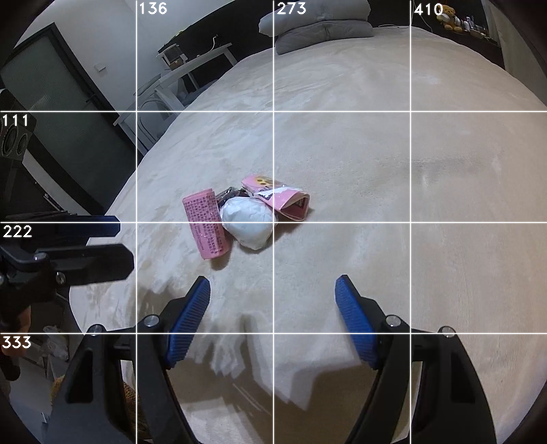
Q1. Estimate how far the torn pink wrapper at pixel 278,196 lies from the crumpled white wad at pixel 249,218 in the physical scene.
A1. 31 mm

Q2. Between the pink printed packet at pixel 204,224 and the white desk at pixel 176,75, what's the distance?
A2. 1189 mm

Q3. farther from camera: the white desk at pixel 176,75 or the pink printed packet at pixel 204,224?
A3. the white desk

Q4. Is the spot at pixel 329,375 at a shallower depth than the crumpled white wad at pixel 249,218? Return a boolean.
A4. true

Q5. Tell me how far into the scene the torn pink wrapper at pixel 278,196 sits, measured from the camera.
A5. 176 mm

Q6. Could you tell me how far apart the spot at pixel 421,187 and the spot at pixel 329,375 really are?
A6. 177 mm

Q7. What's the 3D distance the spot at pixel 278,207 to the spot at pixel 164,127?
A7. 1514 mm

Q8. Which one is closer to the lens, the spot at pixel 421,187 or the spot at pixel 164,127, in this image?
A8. the spot at pixel 421,187

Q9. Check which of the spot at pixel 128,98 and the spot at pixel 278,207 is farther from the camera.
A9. the spot at pixel 128,98

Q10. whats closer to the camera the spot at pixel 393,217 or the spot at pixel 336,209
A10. the spot at pixel 393,217

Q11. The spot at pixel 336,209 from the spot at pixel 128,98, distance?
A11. 1891 mm

